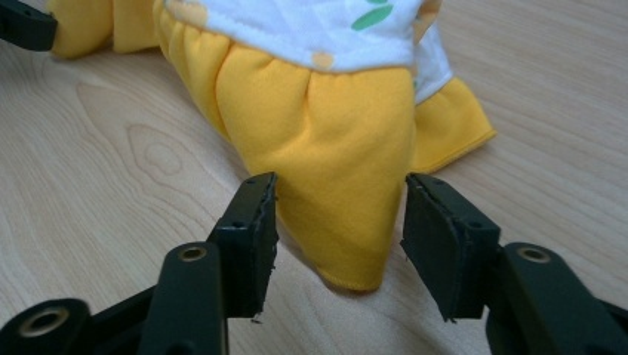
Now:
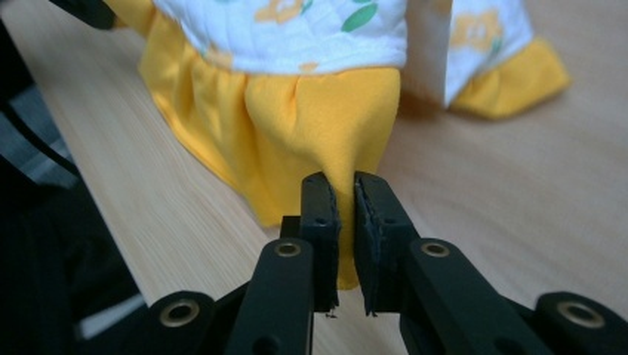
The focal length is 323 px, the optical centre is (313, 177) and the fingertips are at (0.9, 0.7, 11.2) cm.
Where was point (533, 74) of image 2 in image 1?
[453, 121]
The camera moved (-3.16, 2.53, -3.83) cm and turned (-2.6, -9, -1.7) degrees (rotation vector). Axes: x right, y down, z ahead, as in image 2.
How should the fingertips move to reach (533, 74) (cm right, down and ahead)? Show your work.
Match in image 1: (453, 121)
Lens distortion: small
Corrected for the turn = (453, 121) rotated by (2.6, 9, 1.7) degrees = (522, 106)
Parallax in y = 106 − 74 = 32 px
Pixels from centre = 106 − 177 = -71 px
Depth = (focal length × move down − pixels from centre × move ahead) / parallax = (323 × 2.53 − (-71) × (-3.83)) / 32 = (817.19 − 271.93) / 32 = 545.26 / 32 = 17.0 cm
Right of the camera = (x − centre x) × depth / focal length = (533 − 313) × 17.0 / 323 = 11.6 cm
Down from the camera = (y − centre y) × depth / focal length = (74 − 177) × 17.0 / 323 = -5.4 cm
Offset = (right, down, depth) − fingertips = (11.6, -5.4, 17.0) − (0.9, 0.7, 11.2) = (10.7, -6.1, 5.8) cm
Between the fingers? no
